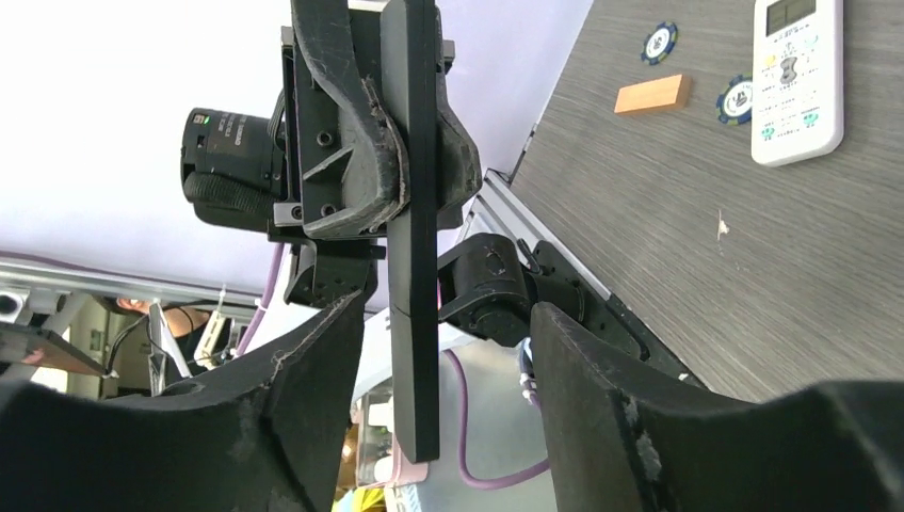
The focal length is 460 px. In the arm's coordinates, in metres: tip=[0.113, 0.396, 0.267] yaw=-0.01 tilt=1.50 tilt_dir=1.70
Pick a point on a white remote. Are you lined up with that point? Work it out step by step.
White remote: pixel (798, 26)
Spot straight below the gripper: (445, 309)
Error right in the picture ~ 0.062 m
Error up in the picture ~ 0.221 m
Picture right, in the arm's axes = (cos(yaw), sin(yaw)) = (cos(-0.01), sin(-0.01)) = (1.000, -0.010)
Picture up, in the arm's axes = (-sin(yaw), cos(yaw)) = (0.010, 1.000)
Move = error right * picture right + error up * picture up = 0.062 * (1.000, -0.010) + 0.221 * (0.010, 1.000) = (0.064, 0.220) m
Goal = tip + move = (0.113, 0.396) + (0.064, 0.220) = (0.177, 0.616) m
Length of the move = sqrt(0.064**2 + 0.220**2) = 0.229 m
Lined up (within 0.02 m)? 0.229 >= 0.02, so no
